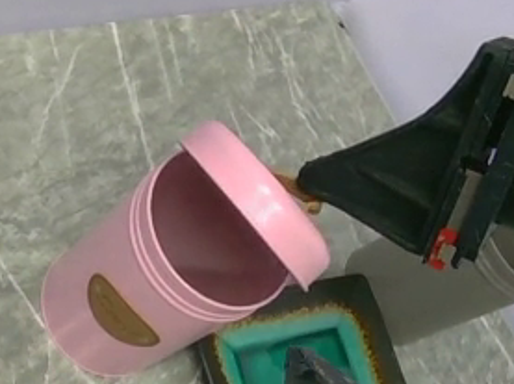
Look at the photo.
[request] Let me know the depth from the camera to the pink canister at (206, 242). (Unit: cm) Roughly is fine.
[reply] Its depth is about 41cm.
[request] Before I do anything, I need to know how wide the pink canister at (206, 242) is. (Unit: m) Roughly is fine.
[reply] I'd estimate 0.09m.
